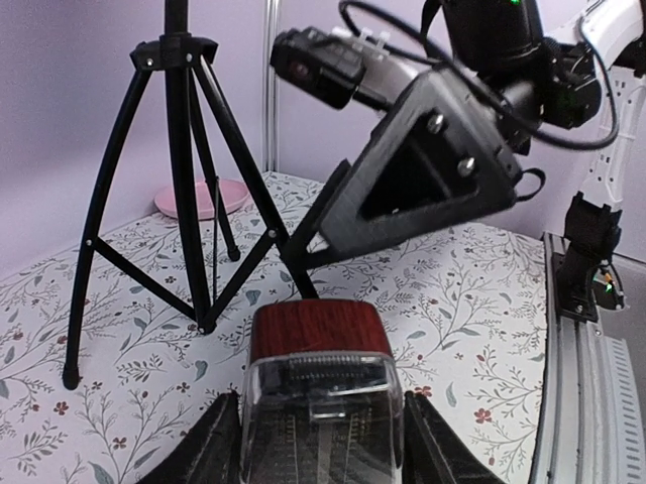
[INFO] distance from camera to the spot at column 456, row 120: 12.0 cm.
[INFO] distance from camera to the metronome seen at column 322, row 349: 8.0 cm.
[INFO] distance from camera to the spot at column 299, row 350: 7.9 cm.
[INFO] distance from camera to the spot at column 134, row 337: 33.7 cm.
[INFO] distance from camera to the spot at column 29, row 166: 42.0 cm.
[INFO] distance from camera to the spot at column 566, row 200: 59.9 cm.
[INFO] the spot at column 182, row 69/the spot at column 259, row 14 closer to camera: The spot at column 182, row 69.
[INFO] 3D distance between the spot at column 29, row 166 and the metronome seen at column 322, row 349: 60.6 cm.
